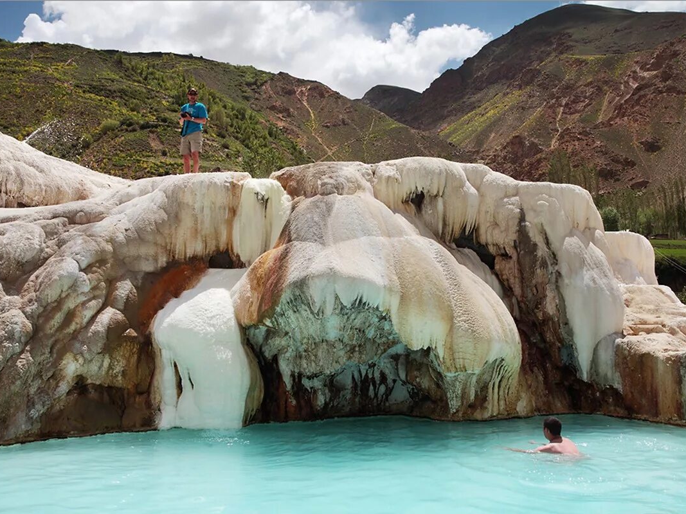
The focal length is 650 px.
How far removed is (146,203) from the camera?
37.3ft

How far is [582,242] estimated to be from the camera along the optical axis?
40.2 feet

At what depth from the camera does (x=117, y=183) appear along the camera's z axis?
45.8 ft

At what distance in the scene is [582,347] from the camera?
37.7 feet

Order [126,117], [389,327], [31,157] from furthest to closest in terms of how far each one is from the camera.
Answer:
1. [126,117]
2. [31,157]
3. [389,327]

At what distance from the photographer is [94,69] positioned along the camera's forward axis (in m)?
70.3

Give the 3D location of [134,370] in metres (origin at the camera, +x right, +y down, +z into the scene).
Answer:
(-3.18, 1.73, 9.98)

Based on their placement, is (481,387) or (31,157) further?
(31,157)

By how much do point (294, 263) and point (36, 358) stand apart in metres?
3.91

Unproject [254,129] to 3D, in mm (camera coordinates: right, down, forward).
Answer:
(-10602, -15252, 78143)

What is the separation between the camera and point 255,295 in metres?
9.97

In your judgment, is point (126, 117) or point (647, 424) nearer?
point (647, 424)

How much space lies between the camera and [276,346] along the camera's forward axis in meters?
10.4

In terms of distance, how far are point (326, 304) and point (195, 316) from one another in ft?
7.57

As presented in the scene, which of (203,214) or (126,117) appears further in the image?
(126,117)

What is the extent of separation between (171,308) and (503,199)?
20.8 feet

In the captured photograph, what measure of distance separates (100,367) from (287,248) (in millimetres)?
3296

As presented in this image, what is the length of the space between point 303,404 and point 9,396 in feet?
14.4

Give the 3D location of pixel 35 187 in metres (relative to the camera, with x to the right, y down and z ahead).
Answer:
(-5.91, -1.33, 12.58)

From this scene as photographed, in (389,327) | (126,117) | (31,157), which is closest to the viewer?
(389,327)

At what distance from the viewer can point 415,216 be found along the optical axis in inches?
467

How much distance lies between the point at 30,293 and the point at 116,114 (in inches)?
1957

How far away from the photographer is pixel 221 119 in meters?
70.5
